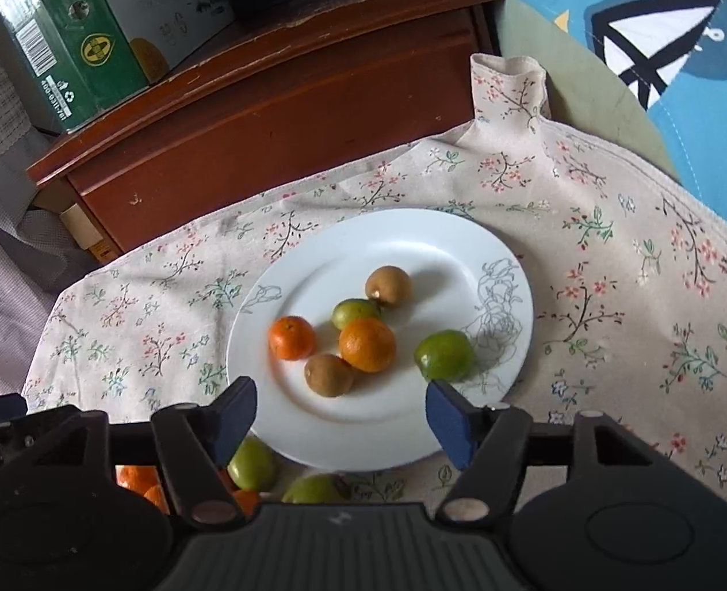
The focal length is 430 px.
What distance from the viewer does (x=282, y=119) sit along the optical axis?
0.360 m

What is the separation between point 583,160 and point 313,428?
0.238m

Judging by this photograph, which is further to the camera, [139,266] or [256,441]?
[139,266]

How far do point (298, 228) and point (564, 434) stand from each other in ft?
1.029

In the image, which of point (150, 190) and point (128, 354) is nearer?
point (128, 354)

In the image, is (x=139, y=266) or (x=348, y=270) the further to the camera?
(x=139, y=266)

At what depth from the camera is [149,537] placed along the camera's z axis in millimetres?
46

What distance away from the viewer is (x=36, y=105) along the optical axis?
0.581 metres

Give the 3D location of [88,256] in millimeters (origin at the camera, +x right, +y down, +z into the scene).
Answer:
(-440, -61, 585)

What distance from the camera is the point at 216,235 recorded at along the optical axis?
396mm

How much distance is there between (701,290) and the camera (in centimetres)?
16.7

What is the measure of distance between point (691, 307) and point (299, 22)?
333 mm

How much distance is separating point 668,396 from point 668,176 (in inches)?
4.53

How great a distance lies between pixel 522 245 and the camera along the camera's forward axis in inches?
11.41

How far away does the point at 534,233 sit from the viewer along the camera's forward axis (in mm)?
290

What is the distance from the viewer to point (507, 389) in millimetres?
212

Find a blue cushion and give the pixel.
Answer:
(661,14)

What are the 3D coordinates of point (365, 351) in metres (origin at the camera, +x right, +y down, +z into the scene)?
(0.001, 0.031, 0.237)

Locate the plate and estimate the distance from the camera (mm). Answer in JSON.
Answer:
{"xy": [402, 226], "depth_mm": 323}
